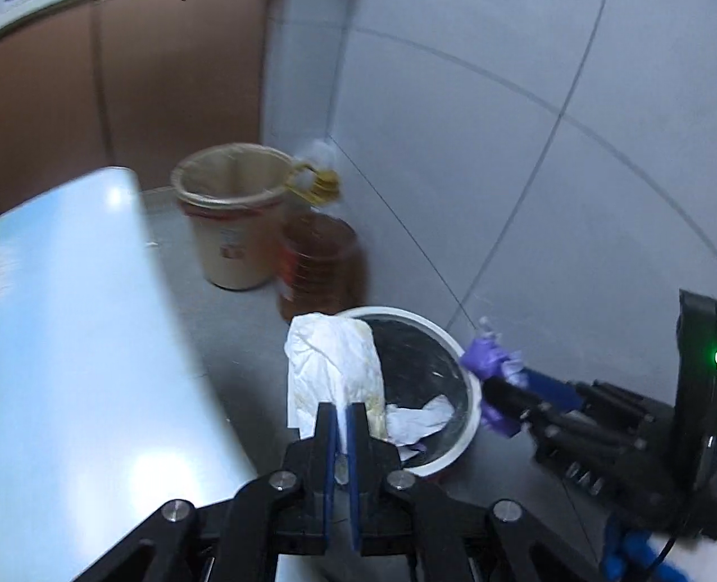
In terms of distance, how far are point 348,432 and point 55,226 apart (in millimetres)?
335

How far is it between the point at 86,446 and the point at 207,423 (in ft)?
0.249

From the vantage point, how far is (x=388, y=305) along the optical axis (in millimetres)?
698

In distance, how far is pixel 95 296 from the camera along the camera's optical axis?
195mm

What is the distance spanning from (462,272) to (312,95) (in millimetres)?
577

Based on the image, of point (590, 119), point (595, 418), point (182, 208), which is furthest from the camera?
point (182, 208)

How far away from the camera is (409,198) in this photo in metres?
0.564

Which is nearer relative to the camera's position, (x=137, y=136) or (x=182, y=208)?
(x=182, y=208)

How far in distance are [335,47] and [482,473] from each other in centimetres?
91.0

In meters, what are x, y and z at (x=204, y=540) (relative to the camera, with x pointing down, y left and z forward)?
(0.056, 0.035, 0.058)

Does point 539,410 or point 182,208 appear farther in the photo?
point 182,208

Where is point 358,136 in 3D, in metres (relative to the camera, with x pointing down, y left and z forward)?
(-0.332, -0.003, 0.687)

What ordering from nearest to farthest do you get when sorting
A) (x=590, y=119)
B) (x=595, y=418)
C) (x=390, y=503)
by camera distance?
1. (x=390, y=503)
2. (x=595, y=418)
3. (x=590, y=119)

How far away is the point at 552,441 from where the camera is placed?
133 millimetres

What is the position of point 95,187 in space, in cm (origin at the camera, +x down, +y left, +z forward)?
(-11.9, 27.7, 27.8)

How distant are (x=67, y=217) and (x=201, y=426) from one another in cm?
26.5

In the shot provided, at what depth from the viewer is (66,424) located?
0.133m

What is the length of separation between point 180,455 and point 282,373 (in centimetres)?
55.4

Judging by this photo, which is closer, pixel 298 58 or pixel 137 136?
pixel 298 58

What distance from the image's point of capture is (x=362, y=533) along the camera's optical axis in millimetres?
60

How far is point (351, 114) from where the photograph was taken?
0.696 meters

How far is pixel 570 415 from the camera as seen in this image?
15.1 cm

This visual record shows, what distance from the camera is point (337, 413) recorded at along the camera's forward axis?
11.7 centimetres
